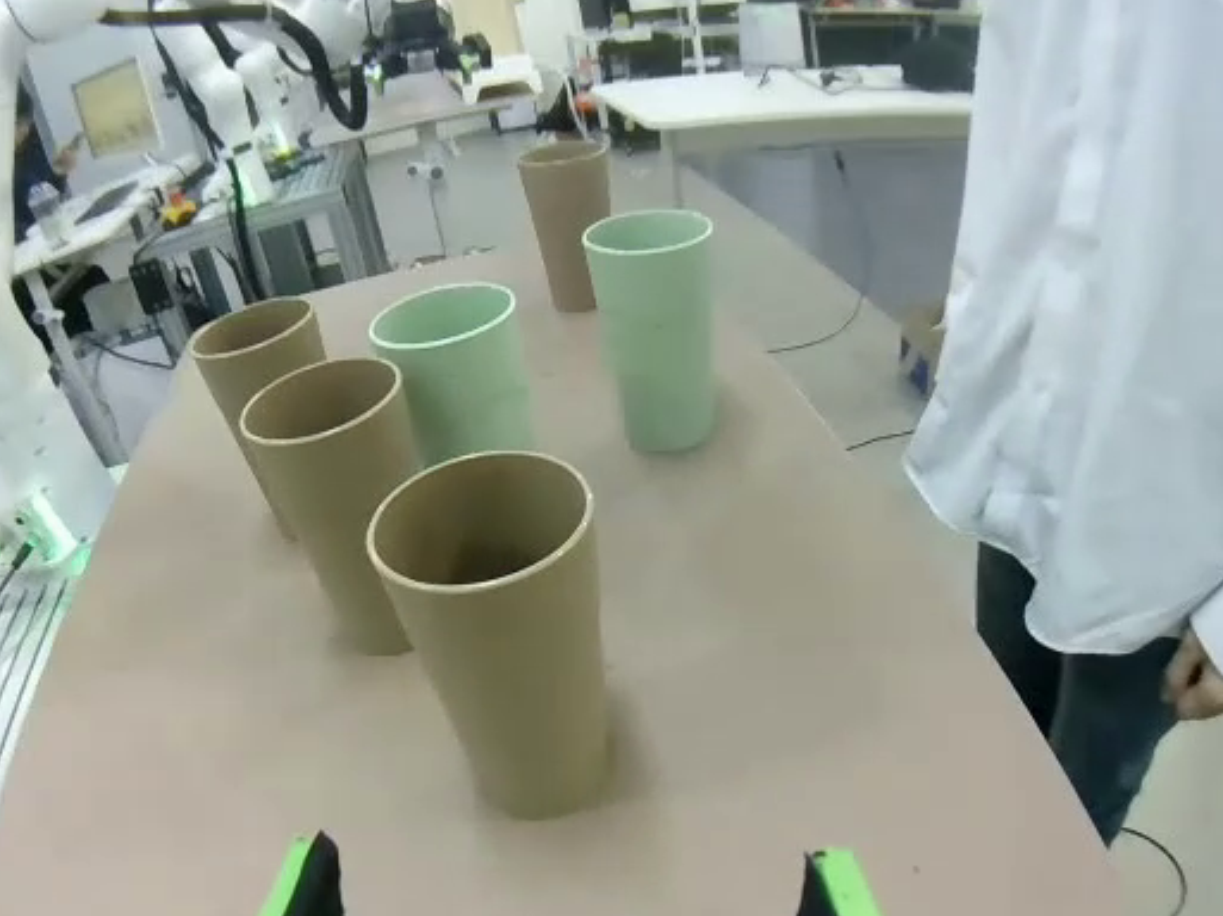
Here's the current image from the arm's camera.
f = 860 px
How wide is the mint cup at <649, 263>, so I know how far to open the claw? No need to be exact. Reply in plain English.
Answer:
The mint cup at <649, 263> measures 8 cm across.
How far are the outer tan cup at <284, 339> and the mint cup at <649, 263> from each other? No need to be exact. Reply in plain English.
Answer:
The Euclidean distance from the outer tan cup at <284, 339> to the mint cup at <649, 263> measures 24 cm.
